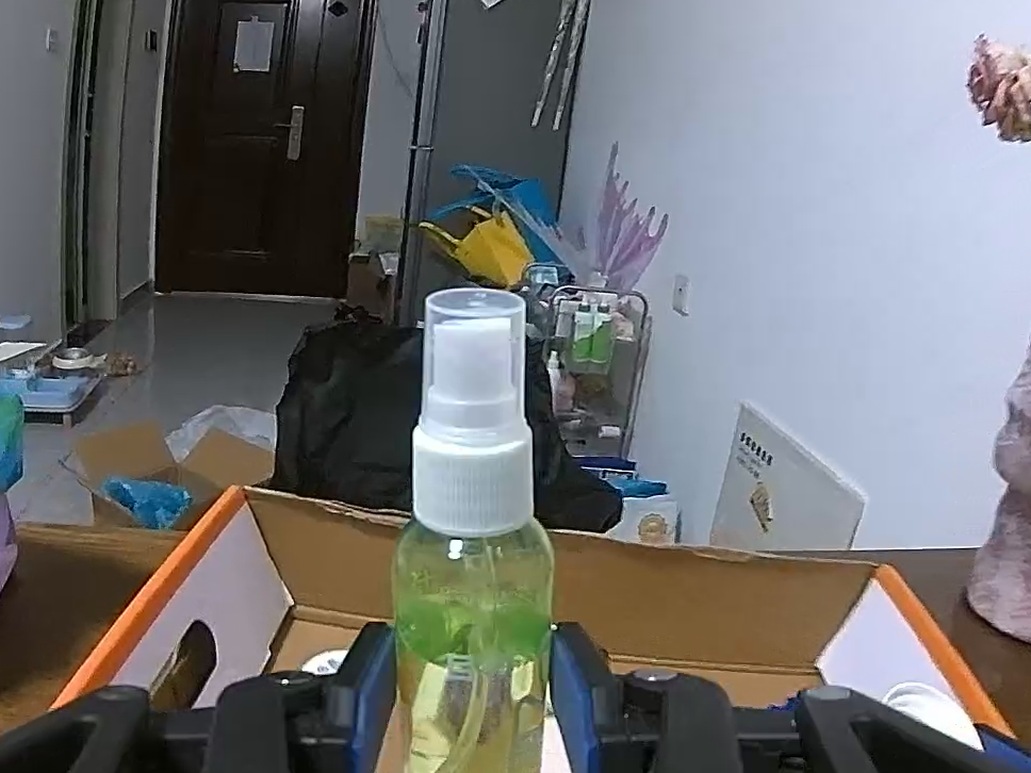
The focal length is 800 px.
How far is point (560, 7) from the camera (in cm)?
257.0
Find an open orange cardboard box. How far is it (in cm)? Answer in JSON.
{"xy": [703, 598], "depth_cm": 37.7}
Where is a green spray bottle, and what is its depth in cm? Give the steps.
Location: (473, 588)
Opposite edges: (392, 573), (553, 577)
Size in pixels = sqrt((553 - 392)**2 + (577 - 573)**2) = 161 px
Physical size ~ 2.7 cm
Depth = focal length * physical size / size in pixels = 800 * 2.7 / 161 = 13.4 cm
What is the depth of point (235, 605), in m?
0.339
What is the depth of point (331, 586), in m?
0.388
